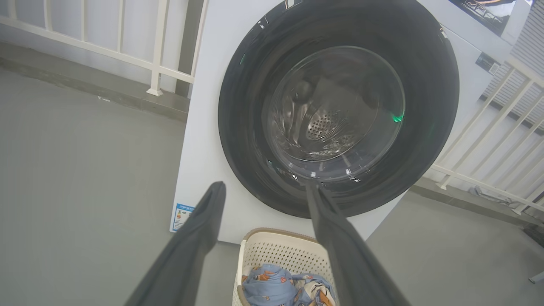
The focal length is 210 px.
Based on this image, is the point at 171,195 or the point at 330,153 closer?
the point at 330,153

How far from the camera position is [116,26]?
3.474ft

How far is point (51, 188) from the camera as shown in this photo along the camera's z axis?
581 millimetres

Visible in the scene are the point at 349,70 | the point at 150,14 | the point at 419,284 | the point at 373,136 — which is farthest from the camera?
the point at 150,14

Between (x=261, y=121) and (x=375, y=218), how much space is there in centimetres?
45.0

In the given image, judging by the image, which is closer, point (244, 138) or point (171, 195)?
point (244, 138)

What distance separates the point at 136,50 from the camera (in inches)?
45.09

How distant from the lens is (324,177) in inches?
21.21

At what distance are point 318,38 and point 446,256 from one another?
123.6cm

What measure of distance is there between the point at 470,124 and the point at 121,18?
7.521 feet

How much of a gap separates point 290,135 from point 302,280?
0.39 meters

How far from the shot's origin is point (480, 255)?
1128 millimetres

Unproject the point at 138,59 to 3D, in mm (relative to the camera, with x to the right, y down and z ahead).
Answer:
(-764, -605, 1149)

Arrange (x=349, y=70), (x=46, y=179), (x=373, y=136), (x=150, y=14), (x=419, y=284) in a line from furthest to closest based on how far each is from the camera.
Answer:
(x=150, y=14) → (x=419, y=284) → (x=46, y=179) → (x=373, y=136) → (x=349, y=70)

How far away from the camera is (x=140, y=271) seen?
1.607 feet

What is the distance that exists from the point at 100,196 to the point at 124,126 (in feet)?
1.63

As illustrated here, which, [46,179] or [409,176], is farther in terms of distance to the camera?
[46,179]

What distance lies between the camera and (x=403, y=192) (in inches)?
19.69

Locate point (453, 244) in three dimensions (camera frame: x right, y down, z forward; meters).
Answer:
(1.007, 0.442, 1.126)

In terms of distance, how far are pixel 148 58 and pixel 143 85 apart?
7.08 inches

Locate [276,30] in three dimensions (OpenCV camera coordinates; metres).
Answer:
(0.005, -0.219, 0.332)

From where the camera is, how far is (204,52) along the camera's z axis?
14.31 inches

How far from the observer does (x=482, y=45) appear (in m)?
0.39
